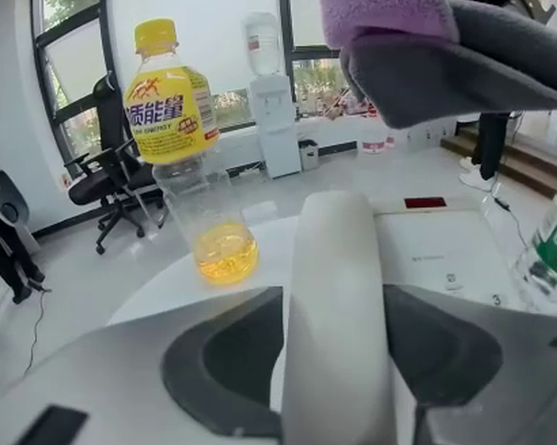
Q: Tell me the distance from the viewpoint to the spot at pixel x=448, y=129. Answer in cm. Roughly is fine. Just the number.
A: 160
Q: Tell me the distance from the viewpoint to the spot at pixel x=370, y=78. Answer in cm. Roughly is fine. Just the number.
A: 9
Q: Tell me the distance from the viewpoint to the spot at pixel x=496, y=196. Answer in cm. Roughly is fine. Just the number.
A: 96
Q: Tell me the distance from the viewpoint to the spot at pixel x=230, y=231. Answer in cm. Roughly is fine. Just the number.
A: 20
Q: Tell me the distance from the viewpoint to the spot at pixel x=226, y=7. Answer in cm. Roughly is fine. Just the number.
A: 133
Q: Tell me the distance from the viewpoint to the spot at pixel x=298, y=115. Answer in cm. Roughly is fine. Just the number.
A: 198
